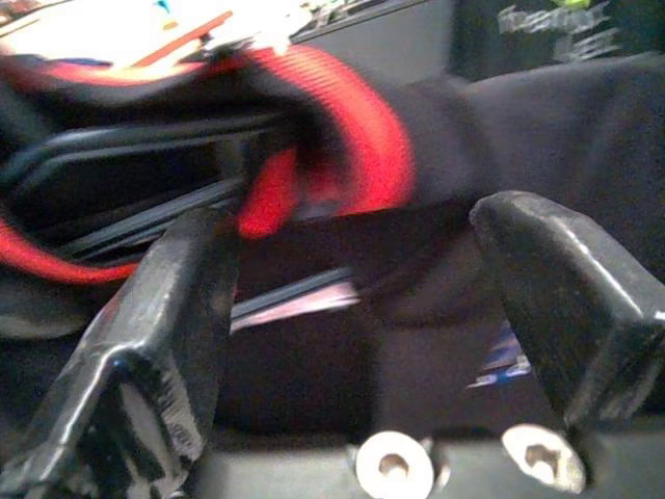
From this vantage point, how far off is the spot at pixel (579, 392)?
Estimated at 0.066 metres.

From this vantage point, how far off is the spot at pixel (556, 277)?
Estimated at 0.070 metres.

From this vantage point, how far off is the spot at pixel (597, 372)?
Estimated at 0.062 metres.

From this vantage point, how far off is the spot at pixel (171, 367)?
Estimated at 0.058 metres.

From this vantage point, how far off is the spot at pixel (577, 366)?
Estimated at 0.066 metres.

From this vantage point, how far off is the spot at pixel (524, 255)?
Estimated at 0.080 metres.

